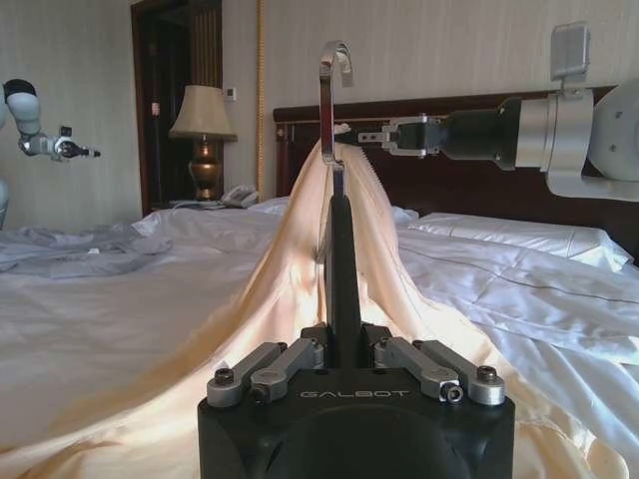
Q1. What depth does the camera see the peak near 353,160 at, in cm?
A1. Its depth is about 41.1 centimeters.

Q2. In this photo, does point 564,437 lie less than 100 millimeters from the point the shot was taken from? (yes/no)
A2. no

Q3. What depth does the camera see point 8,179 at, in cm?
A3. 283.0 centimeters, roughly.

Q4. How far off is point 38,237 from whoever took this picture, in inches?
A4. 43.4 inches, roughly.

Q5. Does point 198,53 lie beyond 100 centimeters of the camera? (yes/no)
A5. yes

